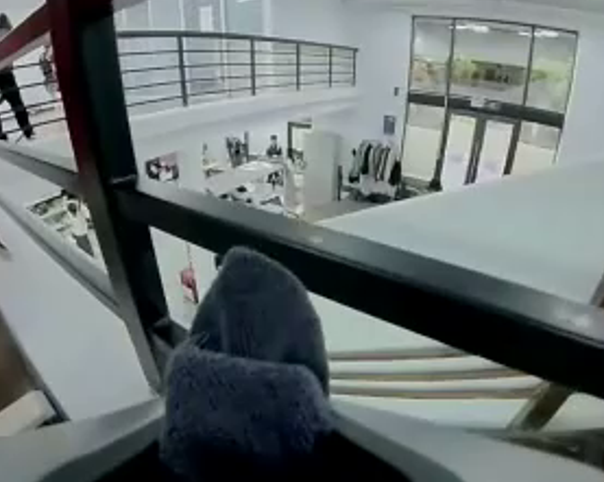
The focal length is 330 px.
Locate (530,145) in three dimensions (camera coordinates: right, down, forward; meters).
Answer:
(4.911, -1.997, 6.299)

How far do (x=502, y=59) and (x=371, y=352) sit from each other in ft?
22.544

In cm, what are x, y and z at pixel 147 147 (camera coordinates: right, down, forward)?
(-153.9, -95.1, 301.1)

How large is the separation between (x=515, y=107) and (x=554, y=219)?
255.31 inches

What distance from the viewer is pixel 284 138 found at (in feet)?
30.362

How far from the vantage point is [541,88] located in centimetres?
572.2

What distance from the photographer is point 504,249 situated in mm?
1483

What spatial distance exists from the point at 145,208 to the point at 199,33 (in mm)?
4033

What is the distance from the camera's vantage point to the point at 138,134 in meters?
2.845

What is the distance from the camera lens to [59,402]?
1.281ft

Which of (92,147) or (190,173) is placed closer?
(92,147)

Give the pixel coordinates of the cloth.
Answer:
[243,352]

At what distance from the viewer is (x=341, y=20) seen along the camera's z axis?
6.408 metres

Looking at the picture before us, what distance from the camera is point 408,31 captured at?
6395mm

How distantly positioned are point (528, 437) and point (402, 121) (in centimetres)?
699.9

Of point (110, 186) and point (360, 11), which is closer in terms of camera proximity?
point (110, 186)

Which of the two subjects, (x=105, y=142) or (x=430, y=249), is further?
(x=430, y=249)

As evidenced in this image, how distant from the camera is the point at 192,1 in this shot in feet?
16.401
